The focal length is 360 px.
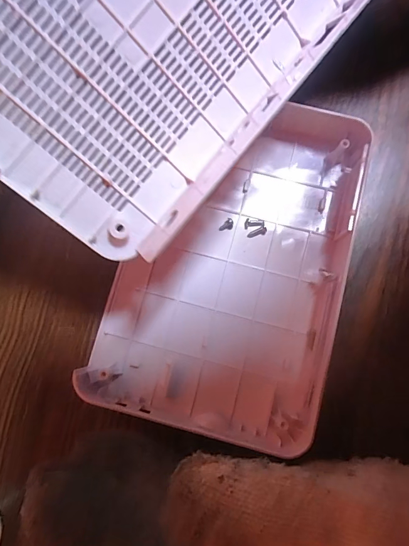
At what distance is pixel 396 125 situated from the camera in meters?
0.225

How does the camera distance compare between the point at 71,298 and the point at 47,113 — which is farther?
the point at 71,298

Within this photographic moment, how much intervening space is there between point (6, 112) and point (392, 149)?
0.208m

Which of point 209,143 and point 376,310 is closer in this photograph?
point 209,143

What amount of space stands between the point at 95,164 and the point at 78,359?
0.366ft

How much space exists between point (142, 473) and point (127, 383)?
0.056 m

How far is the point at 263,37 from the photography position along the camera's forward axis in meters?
0.156

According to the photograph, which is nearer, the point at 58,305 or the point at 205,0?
the point at 205,0

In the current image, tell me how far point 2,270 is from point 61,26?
5.29 inches

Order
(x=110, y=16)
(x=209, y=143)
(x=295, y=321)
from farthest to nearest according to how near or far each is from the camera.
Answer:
(x=295, y=321), (x=209, y=143), (x=110, y=16)

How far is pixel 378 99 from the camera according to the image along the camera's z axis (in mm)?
227

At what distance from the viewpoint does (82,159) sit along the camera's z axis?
14.4cm

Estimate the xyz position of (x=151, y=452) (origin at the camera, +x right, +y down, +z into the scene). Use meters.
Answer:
(-0.024, 0.080, 0.163)

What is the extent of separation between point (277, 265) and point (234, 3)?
0.126 metres

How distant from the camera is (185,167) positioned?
6.21 inches

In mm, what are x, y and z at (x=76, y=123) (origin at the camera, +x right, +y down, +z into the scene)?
(-49, -58, 140)

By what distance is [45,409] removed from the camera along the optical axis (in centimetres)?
19.5

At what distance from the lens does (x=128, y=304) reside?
8.12 inches

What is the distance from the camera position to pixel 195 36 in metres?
0.147

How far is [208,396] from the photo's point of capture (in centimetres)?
19.7

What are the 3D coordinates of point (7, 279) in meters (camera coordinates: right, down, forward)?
(-0.114, 0.004, 0.210)

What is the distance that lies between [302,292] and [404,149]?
4.32 inches

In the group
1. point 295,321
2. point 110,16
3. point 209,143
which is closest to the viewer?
point 110,16
